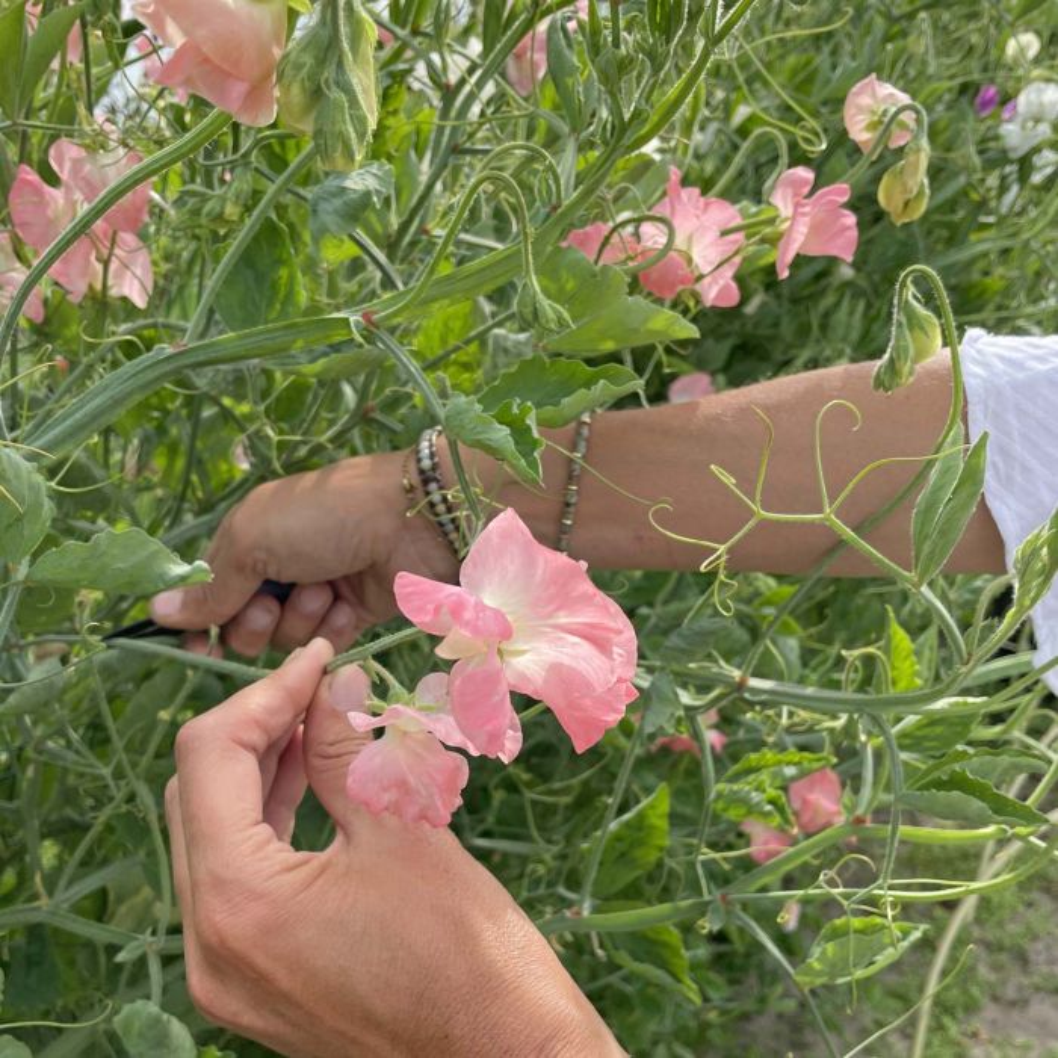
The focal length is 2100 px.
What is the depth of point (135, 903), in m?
0.91
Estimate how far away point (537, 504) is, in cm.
83.5
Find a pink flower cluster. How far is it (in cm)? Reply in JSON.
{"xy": [496, 658], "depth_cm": 61.7}
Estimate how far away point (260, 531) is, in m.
0.80
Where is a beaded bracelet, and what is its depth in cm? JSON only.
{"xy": [573, 482], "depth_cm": 82.8}
